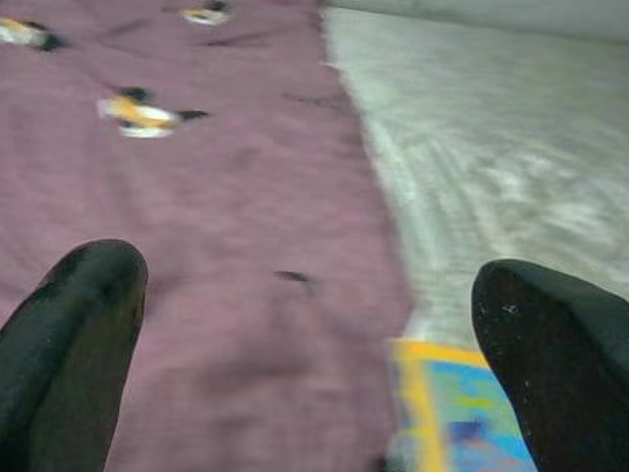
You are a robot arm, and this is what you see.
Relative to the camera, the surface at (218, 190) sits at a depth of 51.6 centimeters.
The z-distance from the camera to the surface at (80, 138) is 55.3 centimeters.
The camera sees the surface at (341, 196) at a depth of 52.0 centimeters.
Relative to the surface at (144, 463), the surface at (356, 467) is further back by 5.8 centimeters.
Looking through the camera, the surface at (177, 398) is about 27.0 centimeters away.
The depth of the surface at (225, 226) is 46.8 centimeters.
